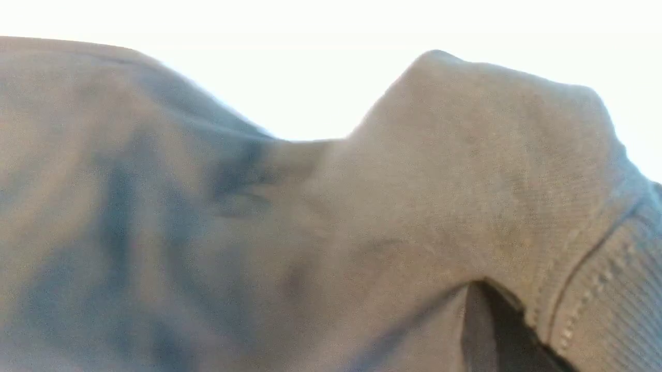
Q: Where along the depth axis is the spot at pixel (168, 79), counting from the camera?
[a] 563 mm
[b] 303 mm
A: b
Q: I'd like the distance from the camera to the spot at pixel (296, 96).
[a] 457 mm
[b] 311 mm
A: b
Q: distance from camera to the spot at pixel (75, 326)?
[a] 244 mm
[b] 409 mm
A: a
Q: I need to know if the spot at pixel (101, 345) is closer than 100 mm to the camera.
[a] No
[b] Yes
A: a
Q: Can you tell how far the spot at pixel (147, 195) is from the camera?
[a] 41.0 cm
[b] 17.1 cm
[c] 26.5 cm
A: c
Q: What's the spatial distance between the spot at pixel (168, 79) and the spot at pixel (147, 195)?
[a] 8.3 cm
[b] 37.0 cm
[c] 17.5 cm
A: a
